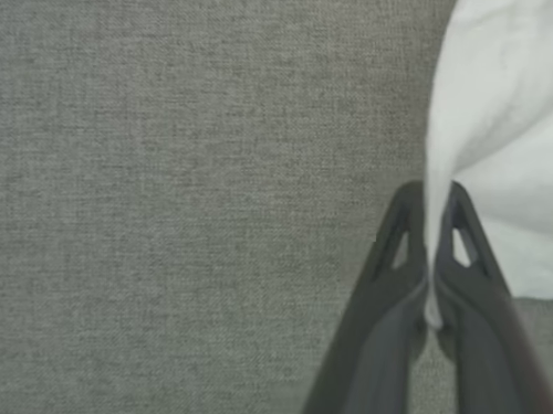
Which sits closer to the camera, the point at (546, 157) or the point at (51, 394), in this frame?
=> point at (546, 157)
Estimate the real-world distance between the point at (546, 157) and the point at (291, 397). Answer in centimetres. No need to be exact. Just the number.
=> 10
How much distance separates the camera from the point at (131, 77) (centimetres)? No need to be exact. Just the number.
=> 18
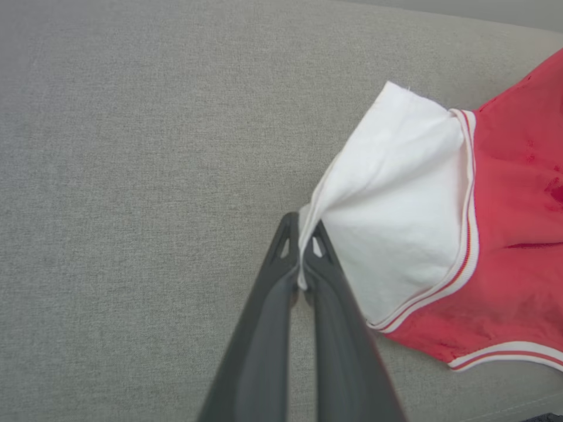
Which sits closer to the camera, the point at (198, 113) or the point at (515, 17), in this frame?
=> point at (198, 113)
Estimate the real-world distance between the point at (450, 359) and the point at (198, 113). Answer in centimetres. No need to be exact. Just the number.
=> 29
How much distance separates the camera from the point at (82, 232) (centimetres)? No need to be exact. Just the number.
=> 21
